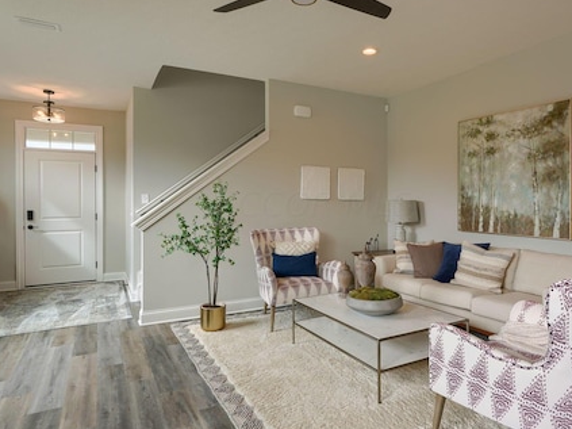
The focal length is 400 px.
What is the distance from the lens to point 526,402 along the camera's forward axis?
1.59m

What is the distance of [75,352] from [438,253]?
3.40 m

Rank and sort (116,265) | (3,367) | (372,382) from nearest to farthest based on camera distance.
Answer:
1. (372,382)
2. (3,367)
3. (116,265)

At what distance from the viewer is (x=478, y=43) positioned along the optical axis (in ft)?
11.4

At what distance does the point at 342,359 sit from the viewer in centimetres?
312

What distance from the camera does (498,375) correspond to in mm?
1675

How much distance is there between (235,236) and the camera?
182 inches

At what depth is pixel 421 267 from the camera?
395 cm

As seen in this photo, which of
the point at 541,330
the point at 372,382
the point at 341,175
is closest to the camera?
the point at 541,330

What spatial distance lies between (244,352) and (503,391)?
2.16 m

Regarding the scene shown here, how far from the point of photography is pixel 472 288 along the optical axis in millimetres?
3456

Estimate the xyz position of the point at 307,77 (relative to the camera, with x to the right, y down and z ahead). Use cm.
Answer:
(27, -161, 466)

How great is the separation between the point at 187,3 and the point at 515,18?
2521mm

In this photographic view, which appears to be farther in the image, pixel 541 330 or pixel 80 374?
pixel 80 374

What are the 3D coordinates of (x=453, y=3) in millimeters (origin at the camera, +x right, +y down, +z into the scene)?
(1225, -1538, 2768)

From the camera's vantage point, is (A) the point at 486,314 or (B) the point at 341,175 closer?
(A) the point at 486,314

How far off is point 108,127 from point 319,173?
11.7 feet

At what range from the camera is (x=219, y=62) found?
4.26m

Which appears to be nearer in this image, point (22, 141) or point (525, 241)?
point (525, 241)

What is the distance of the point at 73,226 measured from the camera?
6332 millimetres

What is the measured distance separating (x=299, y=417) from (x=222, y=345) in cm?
135

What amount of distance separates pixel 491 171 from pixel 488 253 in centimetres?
91

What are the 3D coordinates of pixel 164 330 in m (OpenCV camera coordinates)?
(-1.15, 1.11, 4.02)
